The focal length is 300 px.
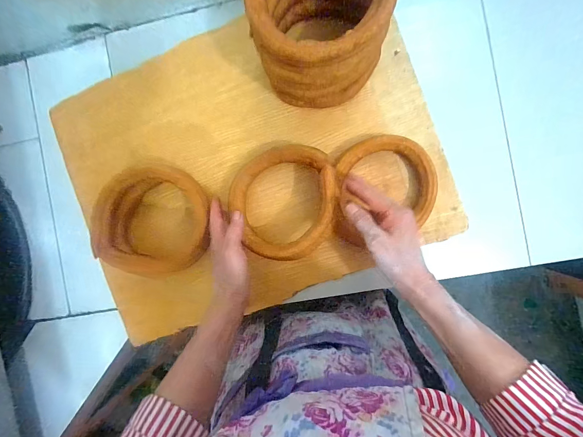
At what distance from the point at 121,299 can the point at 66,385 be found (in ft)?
0.622

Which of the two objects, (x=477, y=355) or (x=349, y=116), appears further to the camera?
(x=349, y=116)

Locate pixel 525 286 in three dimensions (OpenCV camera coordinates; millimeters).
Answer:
(921, 268, 1191)

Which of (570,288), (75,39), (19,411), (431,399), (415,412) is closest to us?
(415,412)

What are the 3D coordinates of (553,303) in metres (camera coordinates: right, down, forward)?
(0.971, 0.316, 1.122)

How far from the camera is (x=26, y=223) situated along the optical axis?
0.526 m

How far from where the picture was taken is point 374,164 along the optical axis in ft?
1.553

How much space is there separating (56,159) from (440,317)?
657mm

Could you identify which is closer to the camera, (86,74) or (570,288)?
(86,74)

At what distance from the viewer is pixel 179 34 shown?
20.49 inches

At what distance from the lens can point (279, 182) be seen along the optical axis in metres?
0.491

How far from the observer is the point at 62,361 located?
1.709 feet

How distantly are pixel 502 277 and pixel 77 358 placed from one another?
1.421m

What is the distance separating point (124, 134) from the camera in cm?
50.7

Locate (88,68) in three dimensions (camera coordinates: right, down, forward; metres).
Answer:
(-0.353, -0.262, 0.526)

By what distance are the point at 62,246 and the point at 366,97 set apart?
0.574m

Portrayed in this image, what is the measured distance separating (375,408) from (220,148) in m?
0.423

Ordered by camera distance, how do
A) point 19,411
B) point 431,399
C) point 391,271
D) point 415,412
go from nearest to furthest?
1. point 415,412
2. point 431,399
3. point 391,271
4. point 19,411

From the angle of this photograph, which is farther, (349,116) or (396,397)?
(349,116)

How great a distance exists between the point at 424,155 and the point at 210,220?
12.34 inches

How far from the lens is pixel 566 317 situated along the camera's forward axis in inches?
42.95

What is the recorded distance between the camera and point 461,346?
0.986ft

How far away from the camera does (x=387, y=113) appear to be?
469mm
